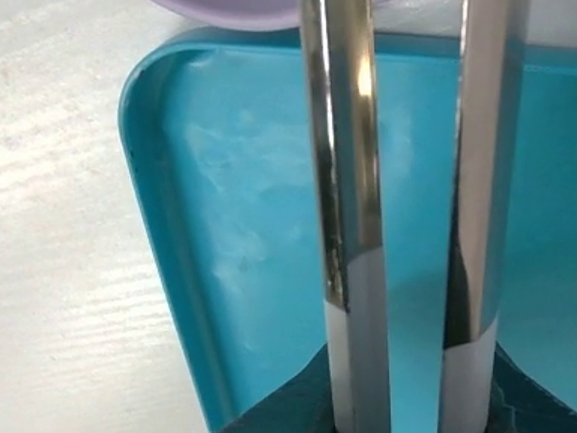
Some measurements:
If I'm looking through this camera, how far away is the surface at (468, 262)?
It's 7.0 cm away.
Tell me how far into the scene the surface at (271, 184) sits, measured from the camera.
About 15.3 cm from the camera.
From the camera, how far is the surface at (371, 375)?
Its depth is about 8.0 cm.
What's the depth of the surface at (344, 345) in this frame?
Somewhere near 7.8 cm.
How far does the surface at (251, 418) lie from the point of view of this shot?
Maybe 9.1 cm.
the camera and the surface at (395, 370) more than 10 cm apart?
Yes.
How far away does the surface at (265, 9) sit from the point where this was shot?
Close to 12.1 cm.
